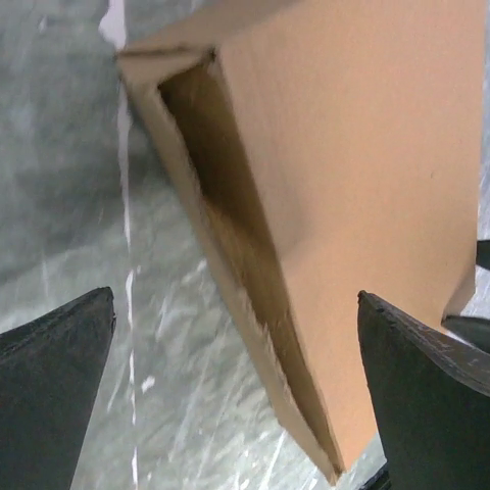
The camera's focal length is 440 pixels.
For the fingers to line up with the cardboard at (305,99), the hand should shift 1.0 inches right.
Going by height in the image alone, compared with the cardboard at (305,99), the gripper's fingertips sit lower.
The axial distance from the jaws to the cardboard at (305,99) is 2.2 inches.
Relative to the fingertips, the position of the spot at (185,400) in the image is lower.
